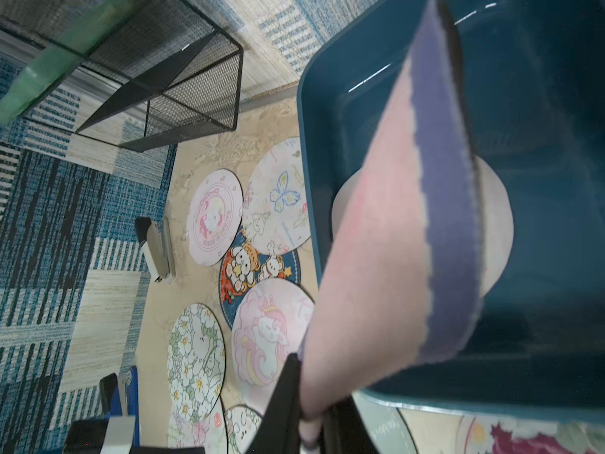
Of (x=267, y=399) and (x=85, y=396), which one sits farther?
(x=85, y=396)

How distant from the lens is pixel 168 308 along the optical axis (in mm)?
559

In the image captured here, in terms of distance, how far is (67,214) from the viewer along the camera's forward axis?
1.868 feet

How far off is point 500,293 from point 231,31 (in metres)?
0.457

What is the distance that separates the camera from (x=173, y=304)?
54.9cm

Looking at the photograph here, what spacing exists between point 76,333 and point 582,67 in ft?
2.972

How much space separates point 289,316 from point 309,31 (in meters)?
0.371

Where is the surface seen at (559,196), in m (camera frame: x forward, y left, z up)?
(0.206, -0.216, 0.024)

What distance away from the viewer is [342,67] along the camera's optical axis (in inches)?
12.77

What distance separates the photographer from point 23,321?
532mm

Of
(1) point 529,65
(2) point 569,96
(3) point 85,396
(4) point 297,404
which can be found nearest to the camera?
(4) point 297,404

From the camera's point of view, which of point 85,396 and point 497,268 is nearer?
point 497,268

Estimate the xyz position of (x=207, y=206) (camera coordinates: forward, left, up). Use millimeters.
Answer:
(527, 193, 40)

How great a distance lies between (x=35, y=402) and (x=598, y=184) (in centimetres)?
94.3

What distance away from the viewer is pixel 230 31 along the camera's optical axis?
1.243 feet

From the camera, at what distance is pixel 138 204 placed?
673 millimetres

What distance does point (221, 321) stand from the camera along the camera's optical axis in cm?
44.6

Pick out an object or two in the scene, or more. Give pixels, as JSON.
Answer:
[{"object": "purple scalloped band", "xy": [453, 256]}]
